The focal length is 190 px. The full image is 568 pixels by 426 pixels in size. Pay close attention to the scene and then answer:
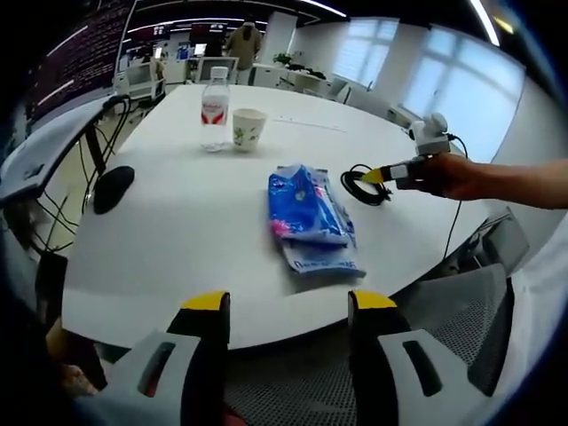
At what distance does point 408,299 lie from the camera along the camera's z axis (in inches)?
8.84

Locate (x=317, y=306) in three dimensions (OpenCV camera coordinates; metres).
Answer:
(0.032, 0.110, 0.197)

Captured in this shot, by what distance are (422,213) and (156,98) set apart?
2918mm

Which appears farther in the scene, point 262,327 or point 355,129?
point 355,129

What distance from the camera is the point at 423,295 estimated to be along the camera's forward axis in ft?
0.713

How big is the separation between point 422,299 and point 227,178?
374 millimetres

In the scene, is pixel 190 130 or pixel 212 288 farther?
pixel 190 130

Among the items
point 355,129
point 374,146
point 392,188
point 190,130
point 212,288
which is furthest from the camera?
point 355,129

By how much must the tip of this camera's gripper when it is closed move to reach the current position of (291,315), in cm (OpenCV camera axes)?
(0.5, 6.3, 5.9)

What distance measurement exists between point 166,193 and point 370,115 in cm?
142.1

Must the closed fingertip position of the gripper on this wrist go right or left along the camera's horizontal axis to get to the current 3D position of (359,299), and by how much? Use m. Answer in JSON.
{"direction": "right", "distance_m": 0.042}

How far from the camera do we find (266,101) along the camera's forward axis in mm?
706

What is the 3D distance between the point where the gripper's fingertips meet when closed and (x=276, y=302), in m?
0.083

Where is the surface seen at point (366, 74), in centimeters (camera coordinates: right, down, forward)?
(150.6, -266.0, 271.4)

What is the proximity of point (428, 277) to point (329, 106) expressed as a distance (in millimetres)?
983

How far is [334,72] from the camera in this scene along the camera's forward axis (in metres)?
3.415

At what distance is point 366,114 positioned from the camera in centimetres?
114.8

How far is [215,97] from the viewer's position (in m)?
0.270

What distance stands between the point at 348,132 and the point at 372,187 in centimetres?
35.4

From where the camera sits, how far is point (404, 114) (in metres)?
2.238

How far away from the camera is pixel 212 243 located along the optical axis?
0.218 m

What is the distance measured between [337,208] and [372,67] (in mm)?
3840

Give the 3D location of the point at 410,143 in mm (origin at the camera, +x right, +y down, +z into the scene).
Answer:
(806, -455, 1005)

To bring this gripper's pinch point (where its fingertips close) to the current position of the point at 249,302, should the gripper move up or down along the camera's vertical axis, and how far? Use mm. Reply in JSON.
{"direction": "down", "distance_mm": 47}

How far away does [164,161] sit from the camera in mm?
297

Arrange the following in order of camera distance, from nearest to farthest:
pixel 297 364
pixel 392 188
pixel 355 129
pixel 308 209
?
1. pixel 297 364
2. pixel 308 209
3. pixel 392 188
4. pixel 355 129
